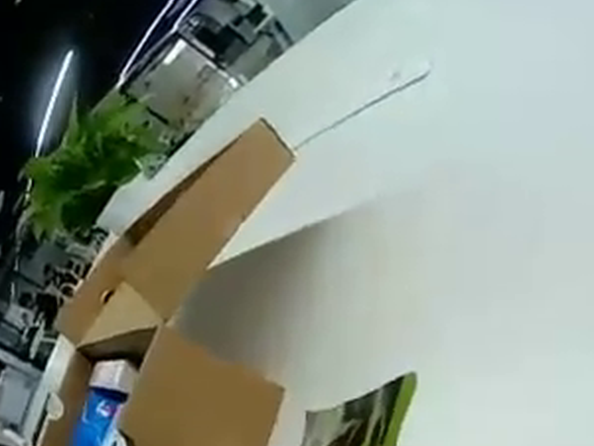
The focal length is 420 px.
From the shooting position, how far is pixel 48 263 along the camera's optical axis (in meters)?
5.03

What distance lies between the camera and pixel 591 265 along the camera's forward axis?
0.14m

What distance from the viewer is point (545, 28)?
26.8 cm

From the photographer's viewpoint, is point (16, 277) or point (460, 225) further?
point (16, 277)

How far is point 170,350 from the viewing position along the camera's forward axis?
7.23 inches

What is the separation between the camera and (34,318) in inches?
176.93

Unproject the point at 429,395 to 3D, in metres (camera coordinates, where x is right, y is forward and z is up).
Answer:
(0.059, 0.165, -0.074)

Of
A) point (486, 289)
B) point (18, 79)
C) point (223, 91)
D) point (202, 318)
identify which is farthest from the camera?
point (223, 91)

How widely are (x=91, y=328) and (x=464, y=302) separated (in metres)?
0.38

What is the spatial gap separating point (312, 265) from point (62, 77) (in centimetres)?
535.1

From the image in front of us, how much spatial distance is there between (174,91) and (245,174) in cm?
596.1

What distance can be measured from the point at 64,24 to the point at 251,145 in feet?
15.31

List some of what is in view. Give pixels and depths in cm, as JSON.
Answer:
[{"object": "box", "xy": [172, 439], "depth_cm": 16.9}, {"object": "pack", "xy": [101, 427], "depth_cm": 28.9}, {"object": "green plant", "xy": [85, 160], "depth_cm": 75.2}]

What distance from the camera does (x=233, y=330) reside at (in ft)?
1.10

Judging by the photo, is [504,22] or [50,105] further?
[50,105]

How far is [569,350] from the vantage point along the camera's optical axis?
13.0 cm

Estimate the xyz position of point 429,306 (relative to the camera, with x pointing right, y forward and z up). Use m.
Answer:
(0.067, 0.198, -0.040)

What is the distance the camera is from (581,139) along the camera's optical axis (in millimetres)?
184
